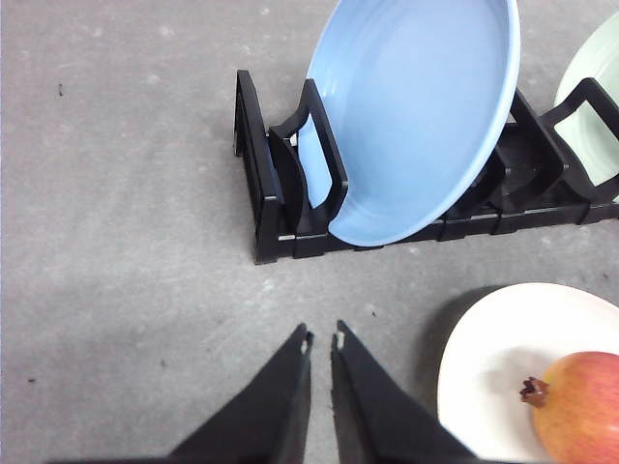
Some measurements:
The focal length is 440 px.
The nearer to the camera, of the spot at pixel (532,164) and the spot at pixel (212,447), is the spot at pixel (212,447).
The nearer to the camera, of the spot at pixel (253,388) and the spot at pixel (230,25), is the spot at pixel (253,388).
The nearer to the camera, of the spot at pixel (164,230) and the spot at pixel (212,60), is the spot at pixel (164,230).
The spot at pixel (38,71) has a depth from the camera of 394 millimetres.
